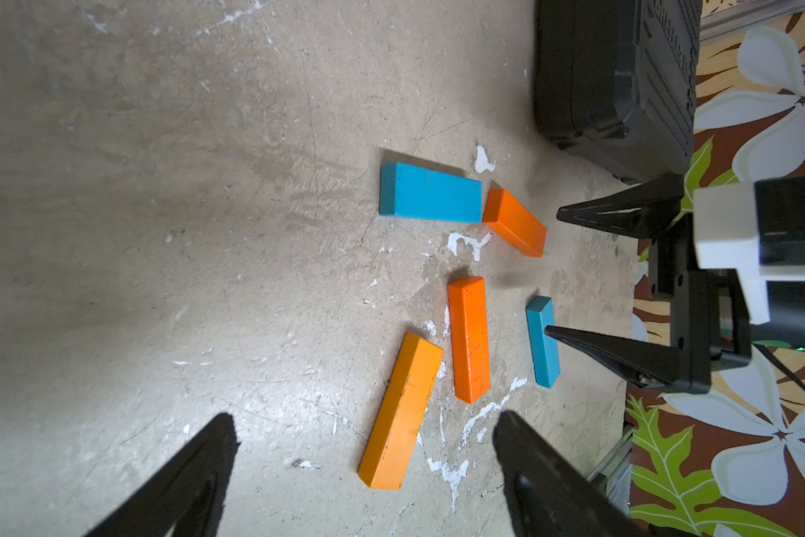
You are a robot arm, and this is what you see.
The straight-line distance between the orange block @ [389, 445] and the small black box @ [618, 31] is 13.4 inches.
